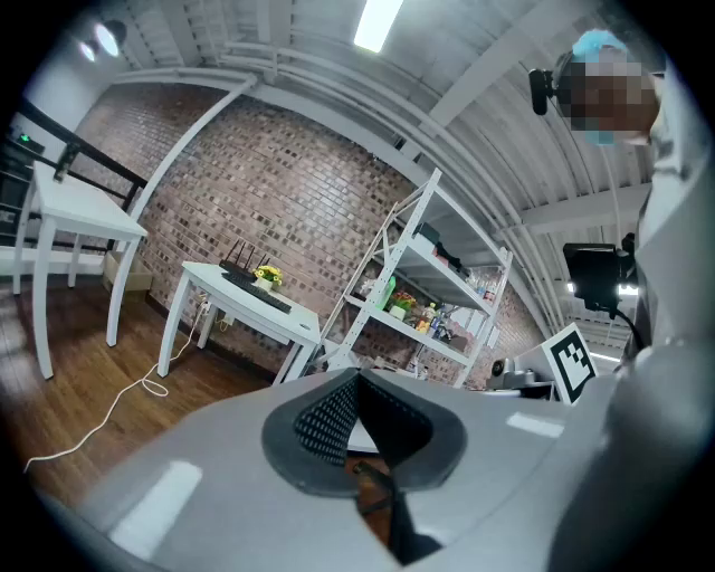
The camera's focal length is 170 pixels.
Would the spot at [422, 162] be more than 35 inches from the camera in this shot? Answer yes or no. Yes
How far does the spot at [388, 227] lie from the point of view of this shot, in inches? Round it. Somewhere near 60 inches.
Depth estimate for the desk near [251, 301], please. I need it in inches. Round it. That's 31 inches.
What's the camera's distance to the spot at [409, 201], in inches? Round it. I'd estimate 49 inches.
